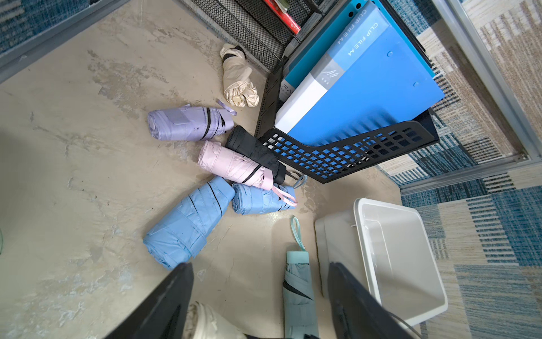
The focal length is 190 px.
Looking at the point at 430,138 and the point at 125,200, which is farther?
the point at 430,138

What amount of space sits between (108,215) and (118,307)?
119 millimetres

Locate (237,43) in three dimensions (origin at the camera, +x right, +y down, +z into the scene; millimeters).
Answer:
(-68, -321, 534)

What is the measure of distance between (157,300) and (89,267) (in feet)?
0.941

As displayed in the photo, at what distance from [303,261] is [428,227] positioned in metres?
0.668

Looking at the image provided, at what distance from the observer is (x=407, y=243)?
52.5cm

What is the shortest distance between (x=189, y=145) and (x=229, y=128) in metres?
0.092

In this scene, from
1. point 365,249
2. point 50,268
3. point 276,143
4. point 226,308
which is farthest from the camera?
point 276,143

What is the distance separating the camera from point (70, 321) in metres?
0.230

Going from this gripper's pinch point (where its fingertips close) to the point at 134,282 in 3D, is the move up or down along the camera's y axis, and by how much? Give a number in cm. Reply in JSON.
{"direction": "down", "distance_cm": 10.8}

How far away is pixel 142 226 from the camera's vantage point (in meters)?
0.300

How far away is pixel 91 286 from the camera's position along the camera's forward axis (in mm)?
249

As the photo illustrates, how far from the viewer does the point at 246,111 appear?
0.499 meters

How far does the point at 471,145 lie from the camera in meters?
0.648

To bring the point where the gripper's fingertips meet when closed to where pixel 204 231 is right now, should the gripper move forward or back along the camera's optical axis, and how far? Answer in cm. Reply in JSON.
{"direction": "forward", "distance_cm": 21.5}

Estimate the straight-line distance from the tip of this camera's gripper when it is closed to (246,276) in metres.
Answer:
0.303

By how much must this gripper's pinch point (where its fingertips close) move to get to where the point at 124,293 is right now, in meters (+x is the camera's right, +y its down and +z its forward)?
(-0.191, 0.117, 0.168)

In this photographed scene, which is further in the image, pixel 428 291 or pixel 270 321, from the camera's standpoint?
pixel 428 291

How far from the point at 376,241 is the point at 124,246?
641 millimetres

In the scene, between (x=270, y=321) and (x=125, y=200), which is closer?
(x=125, y=200)

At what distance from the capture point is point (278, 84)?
1.559 feet

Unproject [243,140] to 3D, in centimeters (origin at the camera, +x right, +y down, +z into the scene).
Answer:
(-4.1, -5.0, 41.1)

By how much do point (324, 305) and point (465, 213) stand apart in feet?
2.157

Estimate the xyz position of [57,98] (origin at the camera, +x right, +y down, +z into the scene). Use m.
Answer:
(-0.322, -0.098, 0.297)

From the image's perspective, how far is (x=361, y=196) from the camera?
0.656m

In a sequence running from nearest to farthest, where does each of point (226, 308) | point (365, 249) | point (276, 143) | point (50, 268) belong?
1. point (50, 268)
2. point (226, 308)
3. point (365, 249)
4. point (276, 143)

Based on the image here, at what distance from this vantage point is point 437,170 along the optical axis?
757 mm
